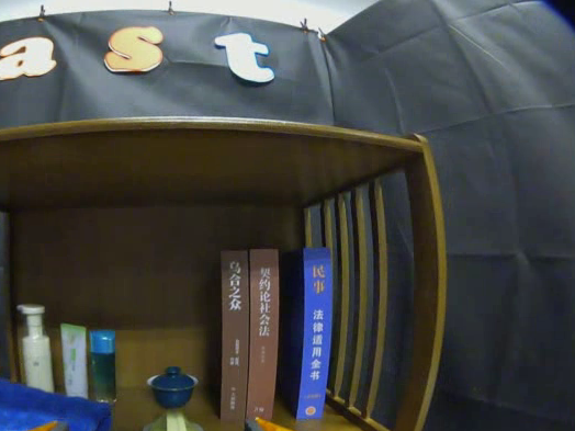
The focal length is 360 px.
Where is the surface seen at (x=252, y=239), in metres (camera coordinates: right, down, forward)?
(-0.062, 0.049, 0.641)

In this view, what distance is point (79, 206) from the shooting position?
53.4cm

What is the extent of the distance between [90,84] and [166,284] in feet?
2.689

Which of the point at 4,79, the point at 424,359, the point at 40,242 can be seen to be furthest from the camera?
the point at 4,79

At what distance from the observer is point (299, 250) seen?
487 mm

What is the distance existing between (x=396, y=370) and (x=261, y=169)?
789 mm

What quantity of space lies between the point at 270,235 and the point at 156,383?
353mm

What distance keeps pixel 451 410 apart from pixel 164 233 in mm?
833

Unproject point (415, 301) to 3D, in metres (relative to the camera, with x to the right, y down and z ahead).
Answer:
(0.142, 0.093, 0.359)

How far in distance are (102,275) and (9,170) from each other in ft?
0.963

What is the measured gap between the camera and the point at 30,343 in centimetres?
37.1

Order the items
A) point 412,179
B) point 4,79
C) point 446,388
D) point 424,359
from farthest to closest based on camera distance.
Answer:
point 4,79, point 446,388, point 412,179, point 424,359

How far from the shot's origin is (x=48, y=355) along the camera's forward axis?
0.389 metres

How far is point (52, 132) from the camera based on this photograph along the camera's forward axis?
9.76 inches

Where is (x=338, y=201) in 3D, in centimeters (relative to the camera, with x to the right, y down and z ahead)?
(8.0, -2.7, 55.9)

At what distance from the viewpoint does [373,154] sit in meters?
0.378

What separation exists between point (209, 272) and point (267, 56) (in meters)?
1.025

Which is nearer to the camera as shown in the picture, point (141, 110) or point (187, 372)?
point (187, 372)

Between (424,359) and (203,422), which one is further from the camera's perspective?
(203,422)

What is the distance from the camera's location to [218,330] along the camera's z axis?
0.577 metres

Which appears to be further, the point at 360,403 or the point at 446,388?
the point at 446,388

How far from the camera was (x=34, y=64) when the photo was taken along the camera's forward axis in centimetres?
89.0

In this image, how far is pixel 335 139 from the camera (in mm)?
338
